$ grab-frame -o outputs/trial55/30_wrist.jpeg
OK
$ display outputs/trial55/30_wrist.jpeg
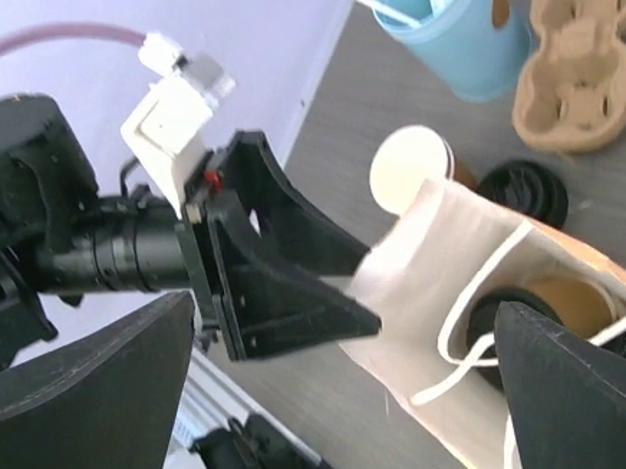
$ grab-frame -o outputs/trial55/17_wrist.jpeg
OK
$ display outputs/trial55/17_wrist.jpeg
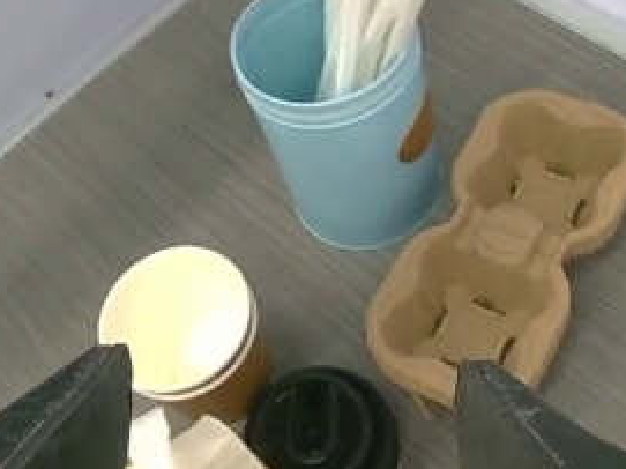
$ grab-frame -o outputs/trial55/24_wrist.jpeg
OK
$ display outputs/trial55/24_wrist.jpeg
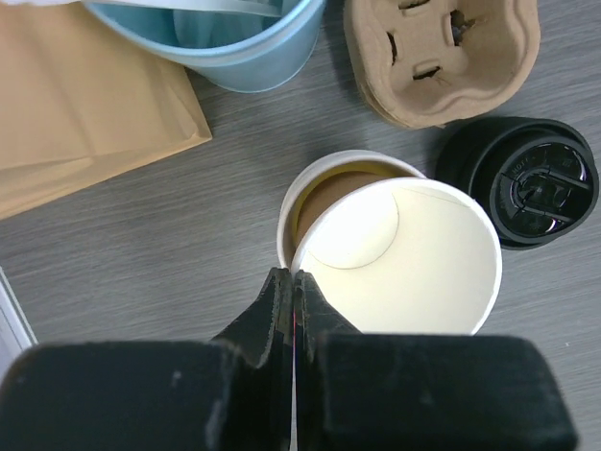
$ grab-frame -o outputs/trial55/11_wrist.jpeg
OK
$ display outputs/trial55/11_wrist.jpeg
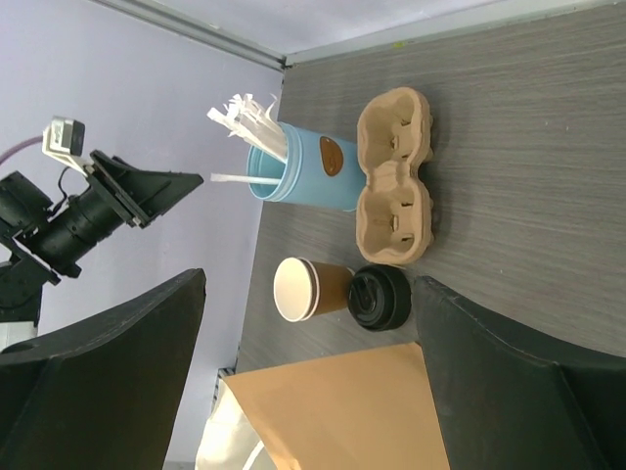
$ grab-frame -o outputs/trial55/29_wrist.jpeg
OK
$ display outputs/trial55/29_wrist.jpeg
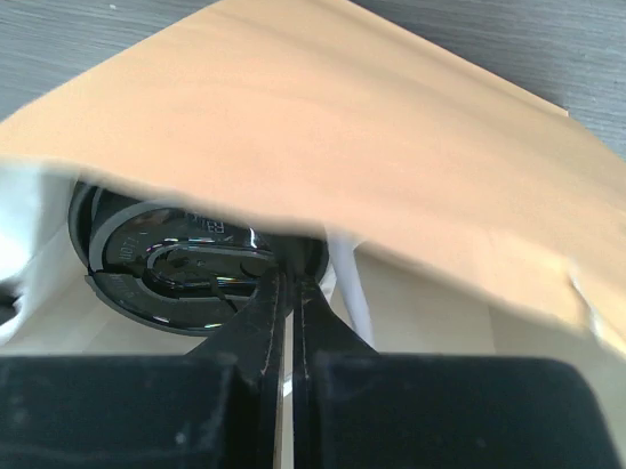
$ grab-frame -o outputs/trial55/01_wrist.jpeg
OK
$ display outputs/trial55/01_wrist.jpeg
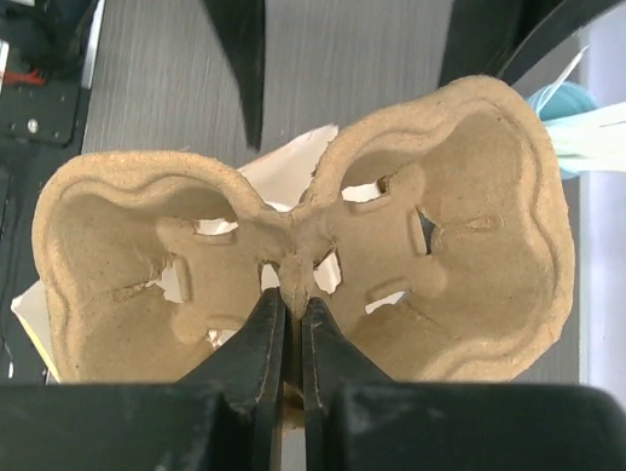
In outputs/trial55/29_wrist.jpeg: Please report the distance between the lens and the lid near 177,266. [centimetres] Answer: ~14.9 centimetres
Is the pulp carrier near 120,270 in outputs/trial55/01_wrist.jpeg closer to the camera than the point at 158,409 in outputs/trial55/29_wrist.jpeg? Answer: Nope
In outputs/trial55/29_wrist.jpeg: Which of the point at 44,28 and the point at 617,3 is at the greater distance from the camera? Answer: The point at 44,28
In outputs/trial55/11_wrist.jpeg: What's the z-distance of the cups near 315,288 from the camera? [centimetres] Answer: ~50.5 centimetres
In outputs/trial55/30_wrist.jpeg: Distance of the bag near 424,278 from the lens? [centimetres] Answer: ~36.4 centimetres
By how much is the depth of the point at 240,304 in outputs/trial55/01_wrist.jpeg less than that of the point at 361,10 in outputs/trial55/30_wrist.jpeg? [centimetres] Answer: 61.7 centimetres
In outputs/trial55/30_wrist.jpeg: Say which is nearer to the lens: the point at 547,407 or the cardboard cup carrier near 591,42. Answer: The point at 547,407
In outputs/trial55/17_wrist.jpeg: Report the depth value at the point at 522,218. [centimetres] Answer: ~54.0 centimetres
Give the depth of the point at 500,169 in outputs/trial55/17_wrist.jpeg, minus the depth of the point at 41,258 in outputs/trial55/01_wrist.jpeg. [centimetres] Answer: 42.3 centimetres
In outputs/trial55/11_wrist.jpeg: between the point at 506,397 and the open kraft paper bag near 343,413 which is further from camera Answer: The open kraft paper bag near 343,413
